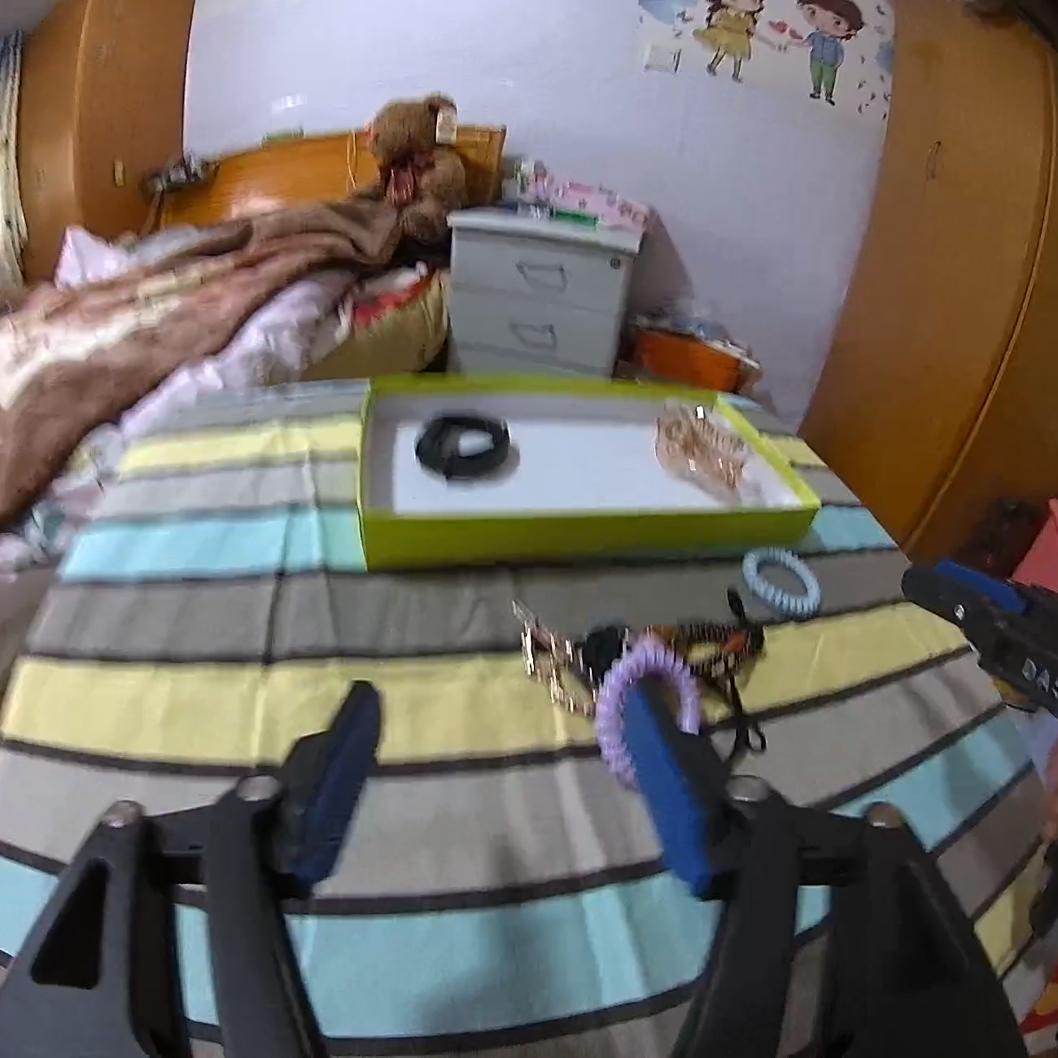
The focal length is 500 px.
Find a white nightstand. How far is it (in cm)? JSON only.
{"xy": [541, 291], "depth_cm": 95.3}
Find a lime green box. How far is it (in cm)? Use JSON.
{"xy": [478, 531], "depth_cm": 23.7}
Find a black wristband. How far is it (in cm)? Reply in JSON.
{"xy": [437, 446], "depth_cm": 31.1}
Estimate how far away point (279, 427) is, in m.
0.34
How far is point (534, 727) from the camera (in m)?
0.19
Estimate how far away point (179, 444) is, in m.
0.31
